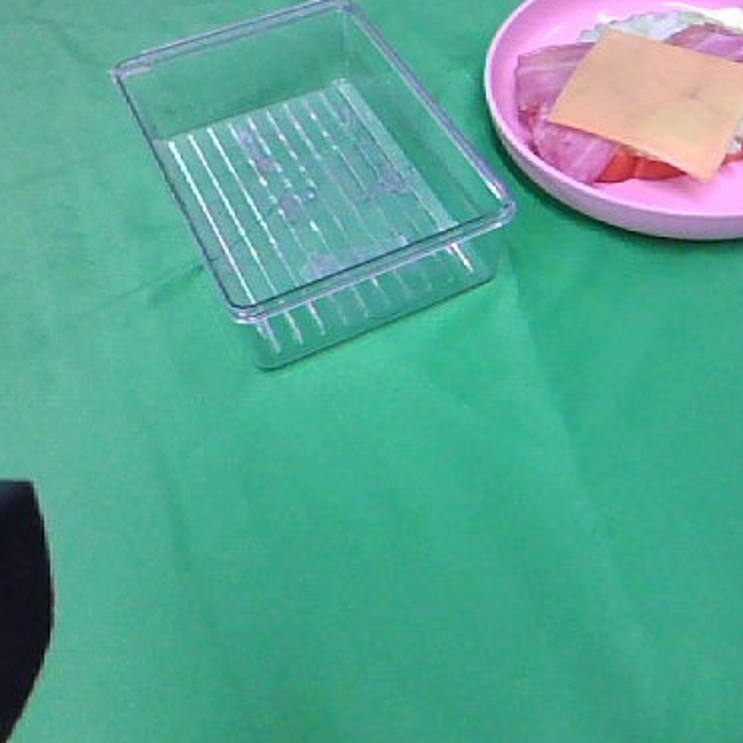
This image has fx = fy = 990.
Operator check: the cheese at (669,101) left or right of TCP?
The cheese at (669,101)? right.
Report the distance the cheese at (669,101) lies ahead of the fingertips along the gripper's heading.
0.401 m from the fingertips.
